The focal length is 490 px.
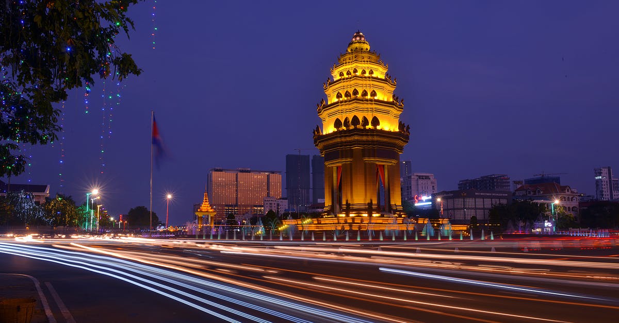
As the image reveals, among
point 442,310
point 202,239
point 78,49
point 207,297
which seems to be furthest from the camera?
point 202,239

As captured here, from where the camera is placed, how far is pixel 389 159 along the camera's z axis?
6619 centimetres

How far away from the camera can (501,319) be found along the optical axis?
392 inches

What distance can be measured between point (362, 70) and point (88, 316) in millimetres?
60743

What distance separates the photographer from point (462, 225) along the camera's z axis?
68.8 m

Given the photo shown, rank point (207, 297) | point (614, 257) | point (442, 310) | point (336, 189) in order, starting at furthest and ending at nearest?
1. point (336, 189)
2. point (614, 257)
3. point (207, 297)
4. point (442, 310)

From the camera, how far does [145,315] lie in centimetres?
1094

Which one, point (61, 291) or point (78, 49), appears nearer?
point (78, 49)

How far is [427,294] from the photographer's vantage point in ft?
43.5

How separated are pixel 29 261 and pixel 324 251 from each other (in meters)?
16.7

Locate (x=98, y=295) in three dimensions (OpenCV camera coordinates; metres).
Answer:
(-6.02, 3.82, 13.97)

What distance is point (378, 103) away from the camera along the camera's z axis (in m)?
66.3

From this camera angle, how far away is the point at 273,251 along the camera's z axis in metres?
30.8

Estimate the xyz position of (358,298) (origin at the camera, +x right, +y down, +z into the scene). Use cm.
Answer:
(125, 351, 1254)

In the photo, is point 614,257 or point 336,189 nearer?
point 614,257

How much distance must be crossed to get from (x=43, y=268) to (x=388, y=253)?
17.4m

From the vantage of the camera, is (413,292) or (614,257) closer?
(413,292)

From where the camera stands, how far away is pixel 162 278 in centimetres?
1741

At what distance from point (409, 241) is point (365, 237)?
790cm

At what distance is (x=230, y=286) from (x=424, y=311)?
6429 mm

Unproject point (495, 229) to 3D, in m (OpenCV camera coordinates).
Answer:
(28.15, 10.28, 74.06)

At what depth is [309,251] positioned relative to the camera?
1248 inches

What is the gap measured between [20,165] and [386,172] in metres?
56.1
